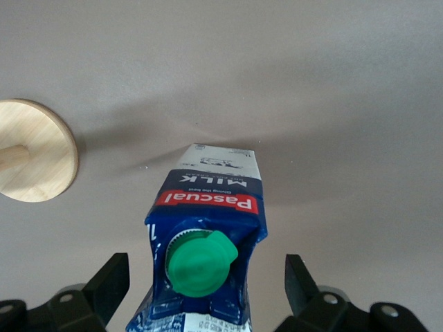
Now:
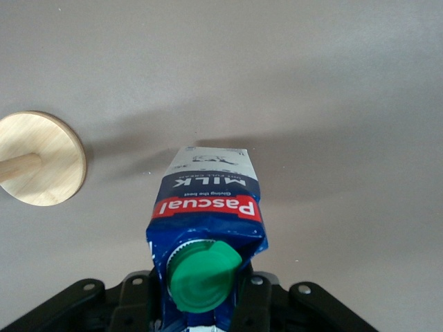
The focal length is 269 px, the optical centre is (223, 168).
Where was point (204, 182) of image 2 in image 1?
[208, 181]
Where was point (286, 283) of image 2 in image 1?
hidden
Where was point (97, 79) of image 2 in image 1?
[88, 65]
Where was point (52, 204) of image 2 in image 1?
[42, 200]
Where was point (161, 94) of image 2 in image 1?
[159, 81]
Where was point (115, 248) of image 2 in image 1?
[110, 247]
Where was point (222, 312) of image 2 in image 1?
moved
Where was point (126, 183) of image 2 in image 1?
[121, 178]
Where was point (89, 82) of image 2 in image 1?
[80, 68]
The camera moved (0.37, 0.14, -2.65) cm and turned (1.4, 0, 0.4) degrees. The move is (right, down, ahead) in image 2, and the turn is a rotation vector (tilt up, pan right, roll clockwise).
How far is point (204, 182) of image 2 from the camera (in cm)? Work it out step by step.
Same point in image 1: (208, 181)
Lens distortion: small
With the camera's turn undone = (208, 181) rotated by (-1.4, 0, -0.4) degrees = (208, 188)
Parallax in y = 188 − 182 = 6 px, too small to triangulate
Depth by eye ≈ 16.9 cm
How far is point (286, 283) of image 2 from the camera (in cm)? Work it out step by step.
Same point in image 1: hidden, so can't triangulate
Depth by eye ≈ 39.1 cm
